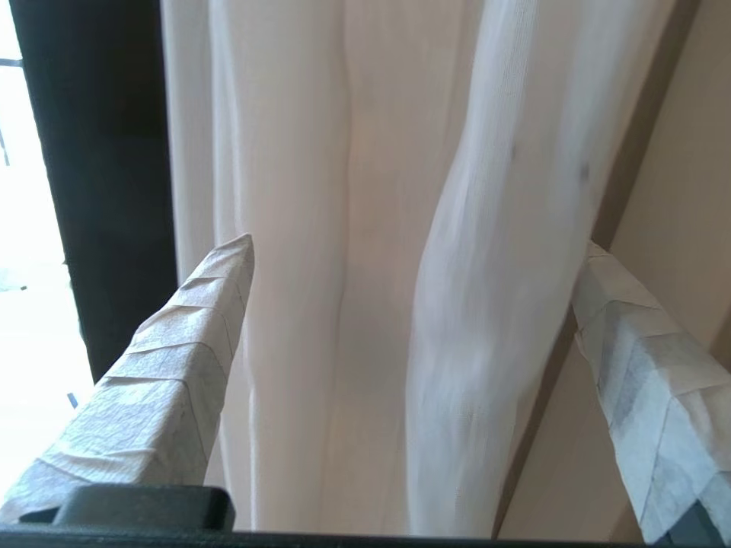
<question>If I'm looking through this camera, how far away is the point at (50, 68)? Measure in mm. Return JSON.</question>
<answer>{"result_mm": 310}</answer>
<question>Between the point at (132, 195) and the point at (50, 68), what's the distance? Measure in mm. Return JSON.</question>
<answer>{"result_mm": 91}</answer>
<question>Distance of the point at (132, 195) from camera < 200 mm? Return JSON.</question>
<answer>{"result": false}</answer>
